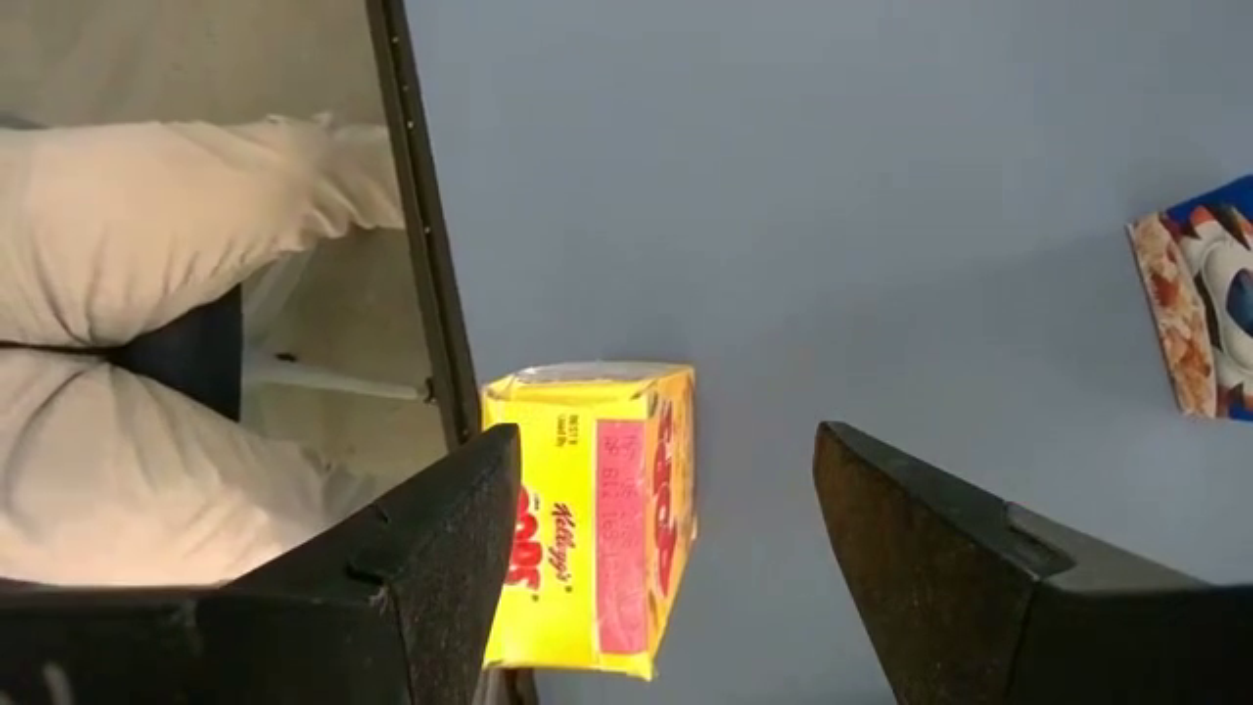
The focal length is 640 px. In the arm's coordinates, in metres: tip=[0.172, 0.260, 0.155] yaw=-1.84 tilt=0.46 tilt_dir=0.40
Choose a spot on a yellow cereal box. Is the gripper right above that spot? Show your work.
Yellow cereal box: pixel (598, 412)
Going straight down, the gripper lands at: (759, 390)
Offset right in the picture ≈ -0.026 m
Offset up in the picture ≈ 0.003 m
Picture right, in the arm's axes = (cos(yaw), sin(yaw)) = (cos(-1.84), sin(-1.84)) = (-0.266, -0.964)
Picture up, in the arm's axes = (-sin(yaw), cos(yaw)) = (0.964, -0.266)
Move = offset right · picture right + offset up · picture up = -0.026 · (-0.266, -0.964) + 0.003 · (0.964, -0.266) = (0.010, 0.024) m
Goal = tip + move = (0.172, 0.260) + (0.010, 0.024) = (0.182, 0.284) m
Distance to move = √(0.010² + 0.024²) = 0.026 m
Lined up (within 0.02 m)? 0.026 ≥ 0.02, so no
